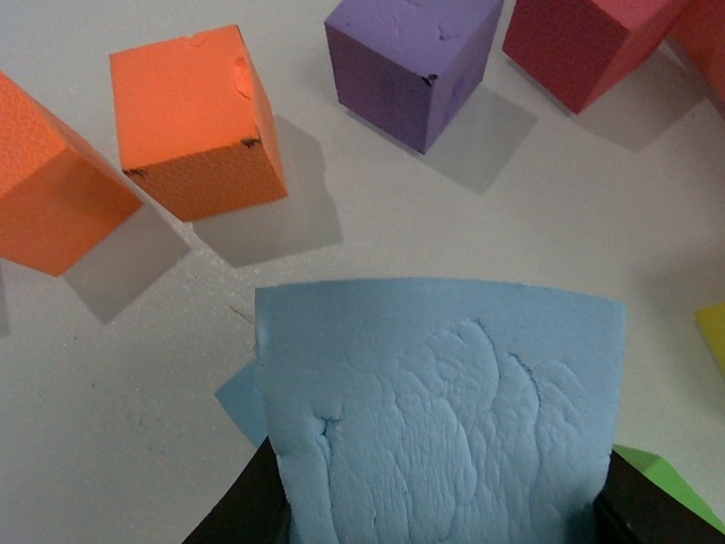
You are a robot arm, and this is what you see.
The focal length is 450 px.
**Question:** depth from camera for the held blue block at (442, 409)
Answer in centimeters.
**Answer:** 6.6cm

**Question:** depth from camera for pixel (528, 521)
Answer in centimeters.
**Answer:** 6.7cm

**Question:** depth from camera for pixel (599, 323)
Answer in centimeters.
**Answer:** 6.8cm

